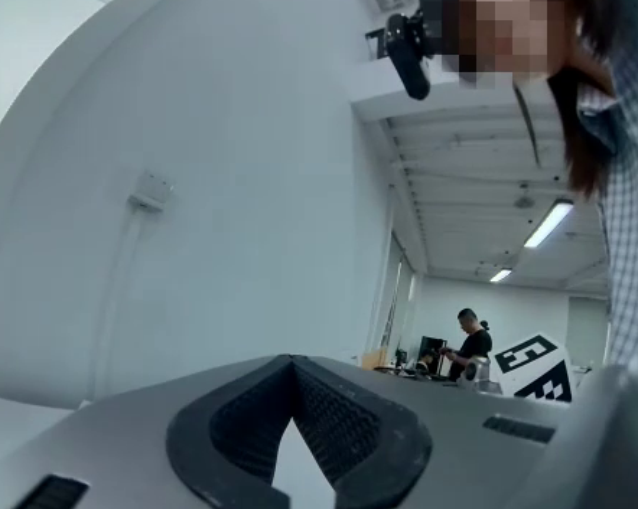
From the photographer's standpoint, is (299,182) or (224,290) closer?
(224,290)

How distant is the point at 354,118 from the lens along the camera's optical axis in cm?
140.0

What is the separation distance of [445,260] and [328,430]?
18.004 ft

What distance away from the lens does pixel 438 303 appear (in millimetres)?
4761

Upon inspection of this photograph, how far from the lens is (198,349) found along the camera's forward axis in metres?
0.55

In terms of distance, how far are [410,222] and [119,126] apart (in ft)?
10.87

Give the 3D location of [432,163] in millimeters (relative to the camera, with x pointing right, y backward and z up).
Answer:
(1211, -2121, 944)

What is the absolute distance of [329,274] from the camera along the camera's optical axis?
1.22m

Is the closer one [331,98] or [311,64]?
[311,64]

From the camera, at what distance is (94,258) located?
12.53 inches

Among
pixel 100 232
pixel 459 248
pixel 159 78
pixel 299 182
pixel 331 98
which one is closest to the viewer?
pixel 100 232

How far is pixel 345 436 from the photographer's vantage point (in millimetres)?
68

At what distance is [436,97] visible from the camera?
113.9 centimetres

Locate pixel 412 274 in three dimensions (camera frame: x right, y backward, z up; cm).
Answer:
(215.1, -492.6, -46.2)

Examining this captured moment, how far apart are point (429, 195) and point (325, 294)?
7.456 feet

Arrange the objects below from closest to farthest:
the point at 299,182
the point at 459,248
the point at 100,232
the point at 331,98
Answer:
the point at 100,232, the point at 299,182, the point at 331,98, the point at 459,248

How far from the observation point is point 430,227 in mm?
3511

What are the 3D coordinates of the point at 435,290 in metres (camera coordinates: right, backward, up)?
(2.716, -4.860, -0.831)

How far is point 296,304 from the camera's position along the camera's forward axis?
96.9 centimetres

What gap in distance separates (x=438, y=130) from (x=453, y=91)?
2.243 ft

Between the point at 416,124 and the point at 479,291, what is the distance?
171.12 inches

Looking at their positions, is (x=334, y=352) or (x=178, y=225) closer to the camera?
(x=178, y=225)

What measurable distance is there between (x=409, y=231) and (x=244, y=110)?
3.24m
